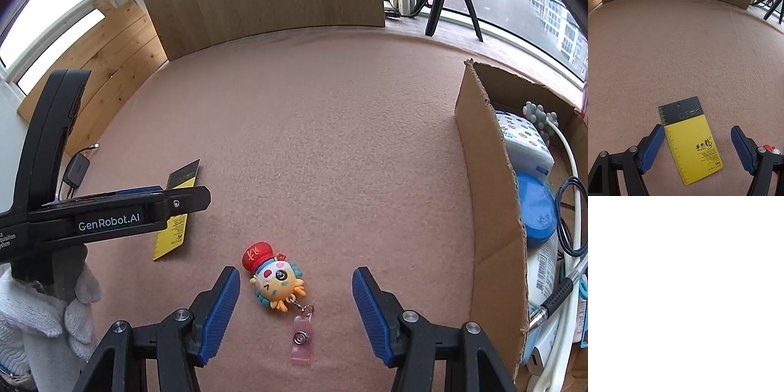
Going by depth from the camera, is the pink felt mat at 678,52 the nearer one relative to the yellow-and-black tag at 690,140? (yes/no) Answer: No
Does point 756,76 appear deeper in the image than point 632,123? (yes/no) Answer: Yes
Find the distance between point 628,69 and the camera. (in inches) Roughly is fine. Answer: 6 inches
